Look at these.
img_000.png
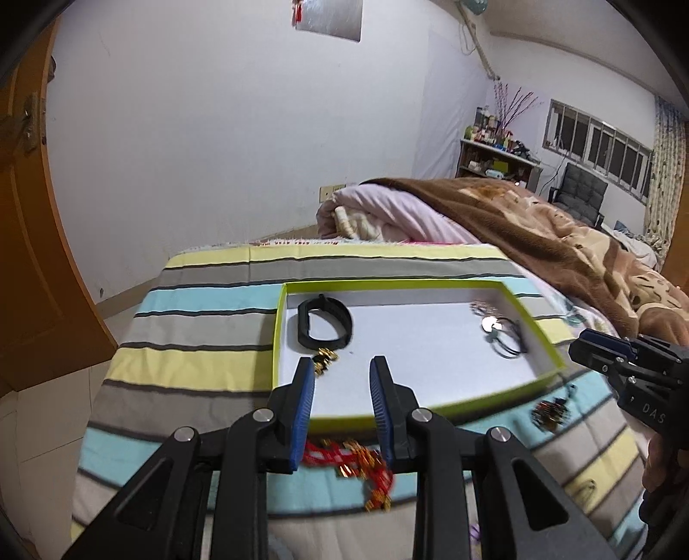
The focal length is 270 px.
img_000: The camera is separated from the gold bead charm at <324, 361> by 22 cm.
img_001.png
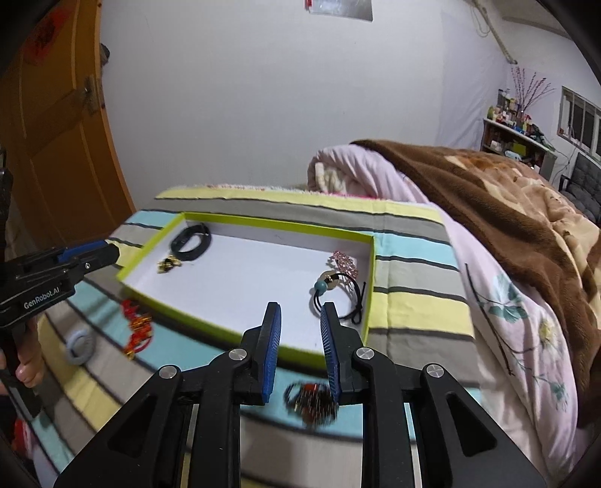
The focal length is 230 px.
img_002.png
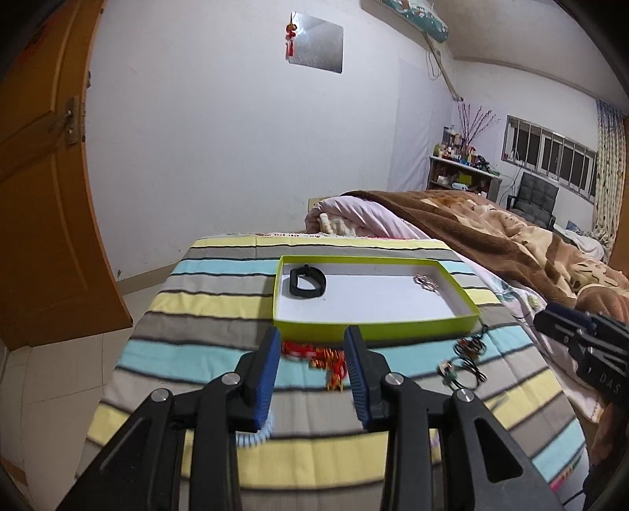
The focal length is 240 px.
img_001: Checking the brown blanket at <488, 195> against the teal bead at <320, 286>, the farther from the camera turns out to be the brown blanket.
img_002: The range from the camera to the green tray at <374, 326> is 26 cm.
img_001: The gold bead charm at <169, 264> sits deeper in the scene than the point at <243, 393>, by 20 cm.
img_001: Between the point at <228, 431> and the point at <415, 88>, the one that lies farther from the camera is the point at <415, 88>.
